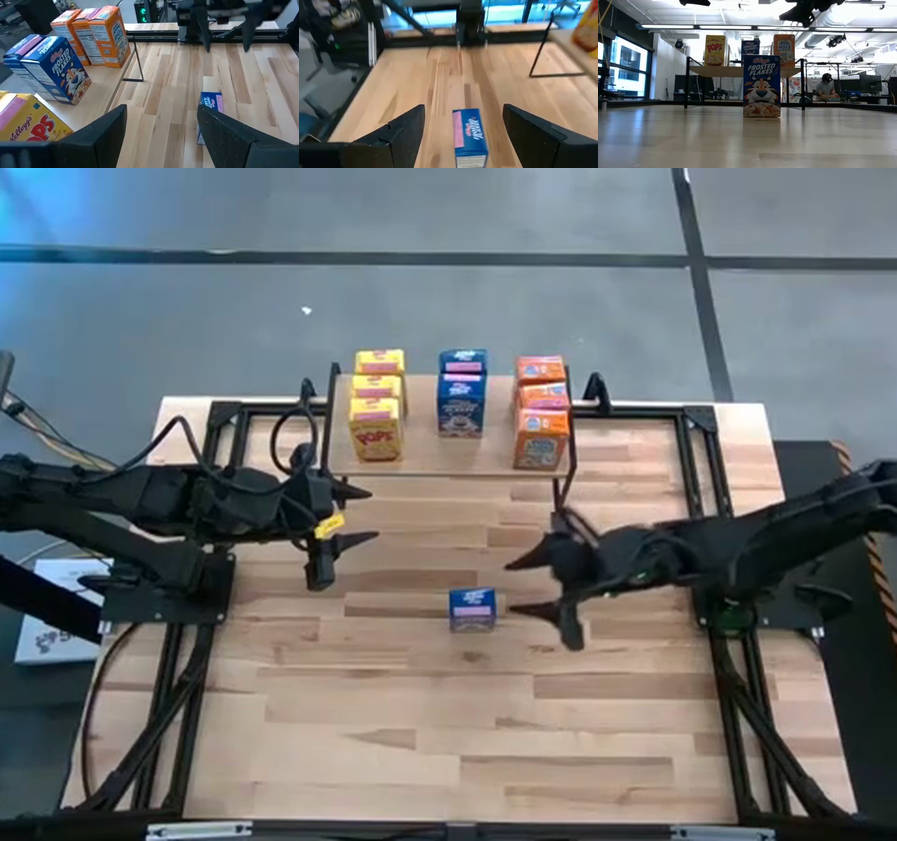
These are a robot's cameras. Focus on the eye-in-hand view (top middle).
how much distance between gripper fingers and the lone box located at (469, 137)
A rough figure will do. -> 11 cm
